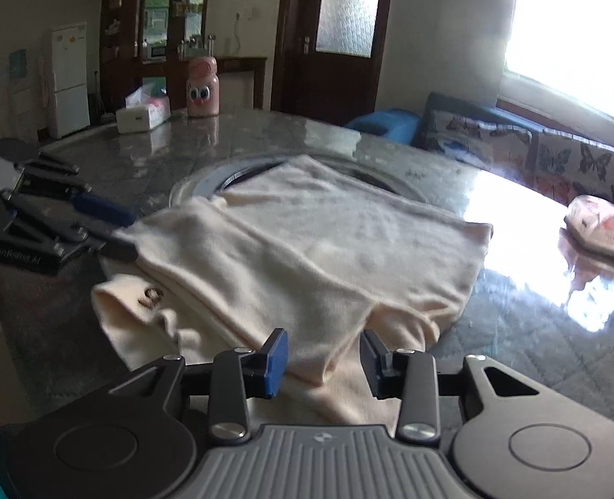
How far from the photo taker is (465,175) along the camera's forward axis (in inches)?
20.22

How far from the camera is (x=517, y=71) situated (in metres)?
1.859

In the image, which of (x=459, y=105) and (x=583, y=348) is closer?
(x=583, y=348)

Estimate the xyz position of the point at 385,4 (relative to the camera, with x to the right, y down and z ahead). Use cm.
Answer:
(49.3, -163.0, 164.7)

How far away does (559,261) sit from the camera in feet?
1.017

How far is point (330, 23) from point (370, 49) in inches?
16.48

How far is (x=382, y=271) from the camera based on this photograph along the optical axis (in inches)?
10.27

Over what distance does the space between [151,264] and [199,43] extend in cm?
275.4

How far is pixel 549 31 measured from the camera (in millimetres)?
1533

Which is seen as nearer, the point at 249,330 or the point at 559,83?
the point at 249,330

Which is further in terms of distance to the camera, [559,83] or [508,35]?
[559,83]

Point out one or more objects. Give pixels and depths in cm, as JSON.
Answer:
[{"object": "pink bottle", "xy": [202, 89], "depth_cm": 67.0}, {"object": "white tissue box", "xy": [142, 113], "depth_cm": 57.7}]

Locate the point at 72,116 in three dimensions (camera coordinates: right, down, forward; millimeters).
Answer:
(-2854, -1615, 2897)

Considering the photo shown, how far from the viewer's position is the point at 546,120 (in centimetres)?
161.1

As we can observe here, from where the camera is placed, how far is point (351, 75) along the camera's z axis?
2.126 meters

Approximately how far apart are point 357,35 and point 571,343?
8.408 feet

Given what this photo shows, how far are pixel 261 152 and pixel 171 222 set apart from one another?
0.890 feet

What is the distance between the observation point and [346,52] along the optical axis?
2.192 m
